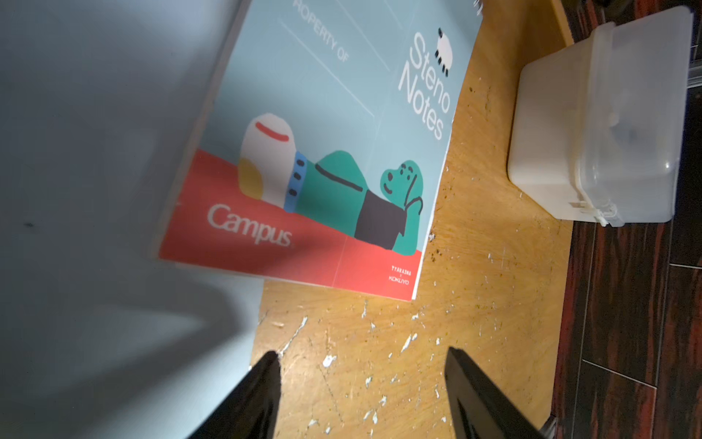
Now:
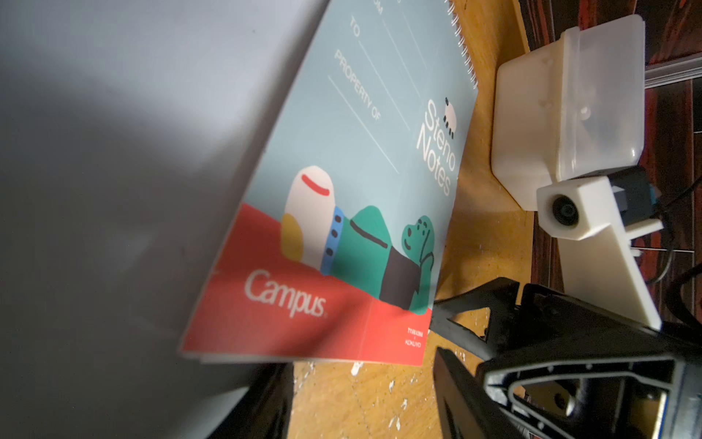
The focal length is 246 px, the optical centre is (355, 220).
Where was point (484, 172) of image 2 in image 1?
[497, 179]
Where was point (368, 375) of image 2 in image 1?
[341, 368]
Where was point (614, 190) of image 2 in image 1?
moved
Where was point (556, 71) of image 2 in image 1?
[583, 73]
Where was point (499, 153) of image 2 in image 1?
[516, 159]
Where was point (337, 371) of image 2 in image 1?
[307, 361]
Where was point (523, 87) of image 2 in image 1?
[546, 90]
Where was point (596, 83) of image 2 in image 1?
[629, 85]
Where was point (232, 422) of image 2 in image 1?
on the gripper
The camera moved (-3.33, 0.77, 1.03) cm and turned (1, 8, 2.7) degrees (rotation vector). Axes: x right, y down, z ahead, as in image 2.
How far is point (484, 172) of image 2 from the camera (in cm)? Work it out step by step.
Match in image 1: (497, 179)
Lens distortion: small
Corrected for the turn = (497, 179) rotated by (-1, -8, -2.7) degrees = (452, 181)
Disparity in x = 452 - 484 = -32 px
Pixels from centre = 452 - 355 = 97 px
Depth = (focal length * move right - pixels from centre * move ahead) / disparity = (246 * (-3.33) - 97 * 1.03) / (-32) = (-819.18 - 99.91) / (-32) = -919.09 / (-32) = 28.7 cm
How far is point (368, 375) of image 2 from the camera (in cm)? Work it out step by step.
Match in image 1: (341, 368)
Lens distortion: small, but non-square pixels can throw off triangulation
Estimated depth: about 14.1 cm
